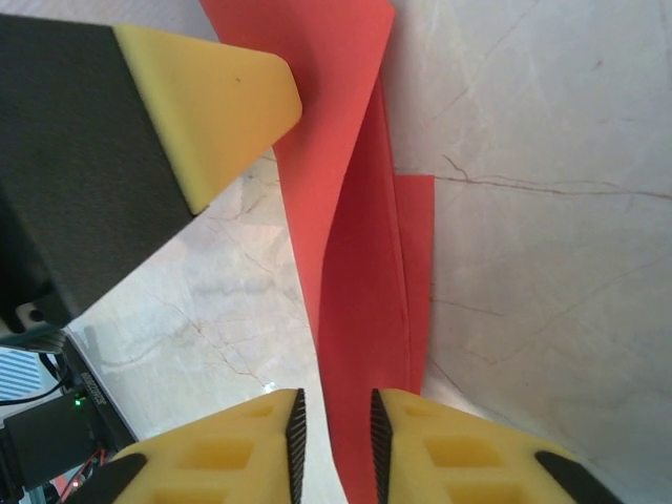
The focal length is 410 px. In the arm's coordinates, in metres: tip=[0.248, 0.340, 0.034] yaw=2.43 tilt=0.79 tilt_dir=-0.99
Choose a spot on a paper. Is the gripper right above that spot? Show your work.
Paper: pixel (362, 264)
Going straight down, the gripper lands at: (392, 373)
Gap right in the image ≈ -0.009 m
Gap up in the image ≈ 0.028 m
Image right, in the arm's axes = (cos(yaw), sin(yaw)) = (cos(2.43), sin(2.43)) = (-0.757, 0.653)
Image up, in the arm's axes = (-sin(yaw), cos(yaw)) = (-0.653, -0.757)
Move = gap right · image right + gap up · image up = -0.009 · (-0.757, 0.653) + 0.028 · (-0.653, -0.757) = (-0.011, -0.027) m
Goal = tip + move = (0.248, 0.340) + (-0.011, -0.027) = (0.237, 0.313) m
Length of the move = √((-0.011)² + (-0.027)²) = 0.029 m
Lined up (within 0.02 m)? 0.029 ≥ 0.02, so no
